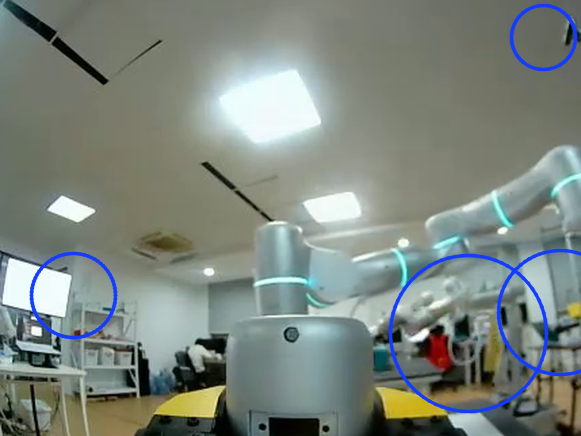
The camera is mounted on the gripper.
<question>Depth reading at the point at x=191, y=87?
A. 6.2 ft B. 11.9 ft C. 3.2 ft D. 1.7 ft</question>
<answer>A</answer>
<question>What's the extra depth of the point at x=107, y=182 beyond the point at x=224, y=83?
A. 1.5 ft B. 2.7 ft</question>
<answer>B</answer>
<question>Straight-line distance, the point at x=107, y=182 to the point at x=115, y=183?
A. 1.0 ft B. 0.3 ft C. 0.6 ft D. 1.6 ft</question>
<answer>B</answer>
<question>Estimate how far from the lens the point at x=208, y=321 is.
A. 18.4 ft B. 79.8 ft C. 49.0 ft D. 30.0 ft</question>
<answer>A</answer>
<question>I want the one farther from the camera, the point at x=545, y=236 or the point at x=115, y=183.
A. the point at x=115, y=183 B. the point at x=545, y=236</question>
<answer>B</answer>
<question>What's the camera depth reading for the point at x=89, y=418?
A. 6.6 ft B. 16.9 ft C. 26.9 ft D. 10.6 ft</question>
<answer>A</answer>
